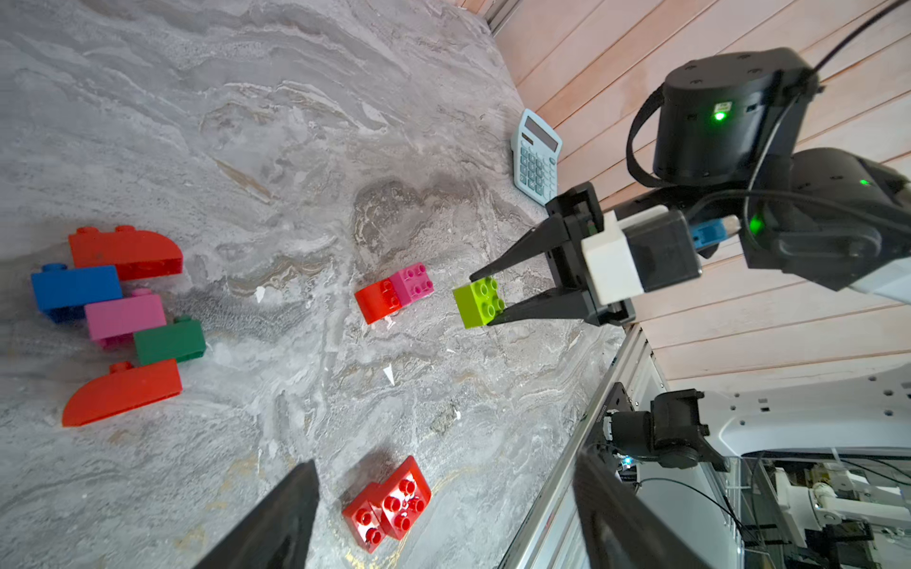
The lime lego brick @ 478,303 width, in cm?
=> I'd estimate 3.3 centimetres.
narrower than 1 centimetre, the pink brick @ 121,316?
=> no
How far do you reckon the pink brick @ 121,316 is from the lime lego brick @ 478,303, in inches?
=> Best guess: 8.6 inches.
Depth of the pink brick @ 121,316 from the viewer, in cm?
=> I'd say 18.1 centimetres.
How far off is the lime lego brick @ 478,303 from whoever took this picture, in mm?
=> About 247 millimetres from the camera.
